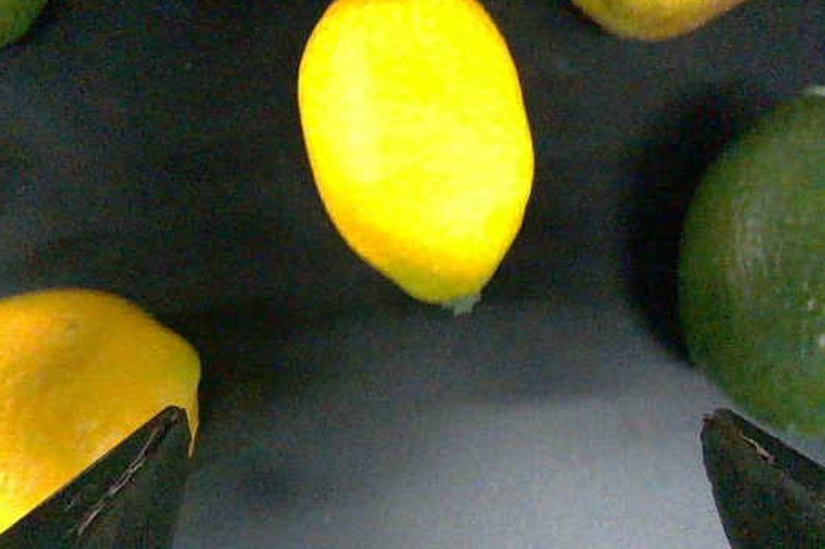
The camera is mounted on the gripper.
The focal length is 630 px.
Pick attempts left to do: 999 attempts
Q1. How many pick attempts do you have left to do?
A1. I have 999 attempts left to do.

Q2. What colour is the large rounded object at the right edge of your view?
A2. Dark green

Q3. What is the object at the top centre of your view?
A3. It is a lemon.

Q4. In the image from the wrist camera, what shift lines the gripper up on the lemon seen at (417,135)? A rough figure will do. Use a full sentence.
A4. To point right at the lemon seen at (417,135), I need to shift 0 cm left and 3 cm up.

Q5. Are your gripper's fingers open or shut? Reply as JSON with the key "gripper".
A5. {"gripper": "open"}

